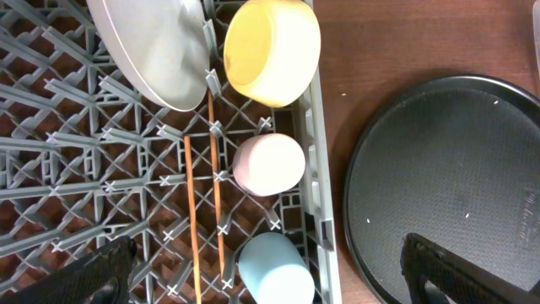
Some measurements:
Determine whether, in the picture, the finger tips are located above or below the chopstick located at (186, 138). below
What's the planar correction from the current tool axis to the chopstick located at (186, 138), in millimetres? left 105 millimetres, down 63 millimetres
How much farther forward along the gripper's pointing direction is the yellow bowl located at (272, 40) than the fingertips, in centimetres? 19.9 centimetres
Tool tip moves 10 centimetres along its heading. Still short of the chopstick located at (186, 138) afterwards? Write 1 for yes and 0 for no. 1
